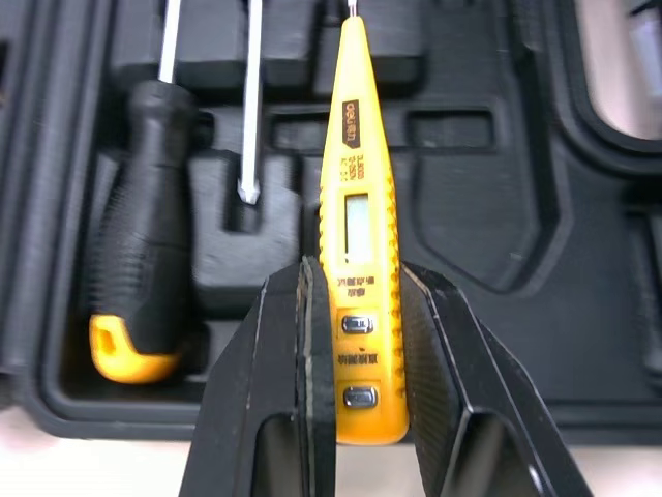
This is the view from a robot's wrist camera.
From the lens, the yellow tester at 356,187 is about 0.096 metres away.
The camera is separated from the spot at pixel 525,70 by 0.130 metres.
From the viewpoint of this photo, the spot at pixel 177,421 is 0.102 metres away.
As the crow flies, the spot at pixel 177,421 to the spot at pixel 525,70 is 0.147 metres.
